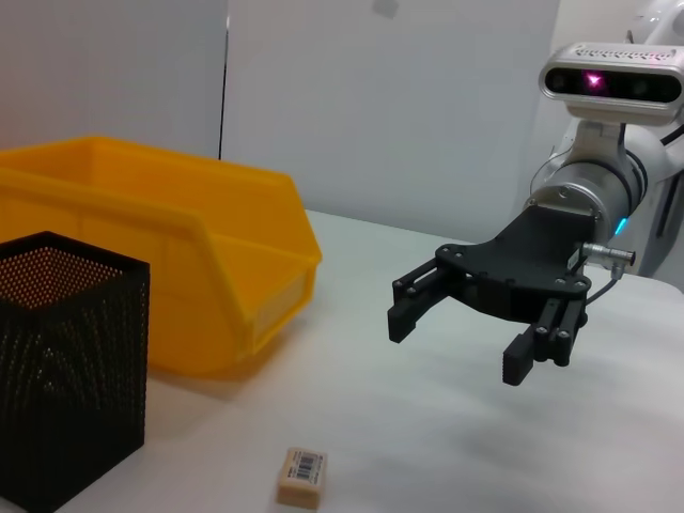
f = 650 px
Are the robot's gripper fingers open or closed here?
They are open.
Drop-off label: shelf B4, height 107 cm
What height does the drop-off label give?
The label gives a height of 107 cm.
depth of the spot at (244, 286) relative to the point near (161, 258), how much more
5.0 in, approximately.
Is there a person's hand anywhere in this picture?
No, there is no hand in view.
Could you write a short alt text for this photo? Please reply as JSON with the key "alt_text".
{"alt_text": "A robot arm with a black two-fingered gripper over a white table, with a yellow bin, a black mesh container and a small tan block nearby."}
